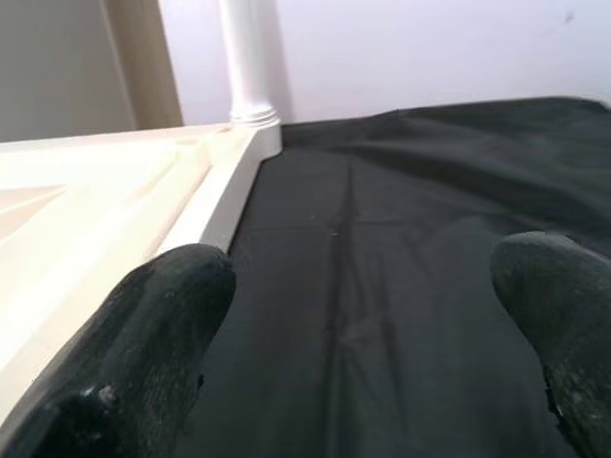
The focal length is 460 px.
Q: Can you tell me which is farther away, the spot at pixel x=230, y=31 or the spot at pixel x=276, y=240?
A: the spot at pixel x=230, y=31
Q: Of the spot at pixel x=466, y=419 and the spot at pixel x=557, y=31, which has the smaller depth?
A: the spot at pixel x=466, y=419
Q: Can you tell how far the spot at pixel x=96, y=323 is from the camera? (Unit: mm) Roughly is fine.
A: about 70 millimetres
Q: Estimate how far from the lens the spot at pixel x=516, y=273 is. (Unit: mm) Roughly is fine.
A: about 91 millimetres
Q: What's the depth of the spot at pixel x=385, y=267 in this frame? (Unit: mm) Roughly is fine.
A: about 301 millimetres
